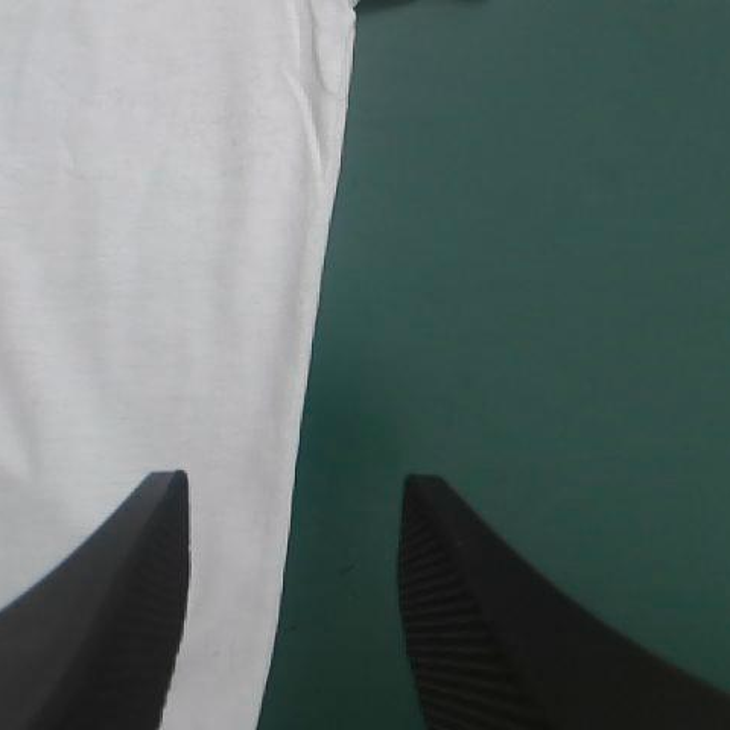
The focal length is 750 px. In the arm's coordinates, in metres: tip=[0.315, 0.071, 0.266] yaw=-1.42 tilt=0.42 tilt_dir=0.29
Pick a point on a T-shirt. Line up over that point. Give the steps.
T-shirt: at (66, 198)
Where the gripper would land: (313, 433)
Error right in the picture ≈ -0.102 m
Error up in the picture ≈ 0.094 m
Picture right, in the arm's axes = (cos(yaw), sin(yaw)) = (cos(-1.42), sin(-1.42)) = (0.150, -0.989)
Picture up, in the arm's axes = (-sin(yaw), cos(yaw)) = (0.989, 0.150)
Move = error right × picture right + error up × picture up = -0.102 × (0.150, -0.989) + 0.094 × (0.989, 0.150) = (0.078, 0.115) m
Target = tip + move = (0.315, 0.071) + (0.078, 0.115) = (0.393, 0.186) m
Length of the move = √(0.078² + 0.115²) = 0.139 m
Already lined up (within 0.02 m)? 0.139 ≥ 0.02, so no
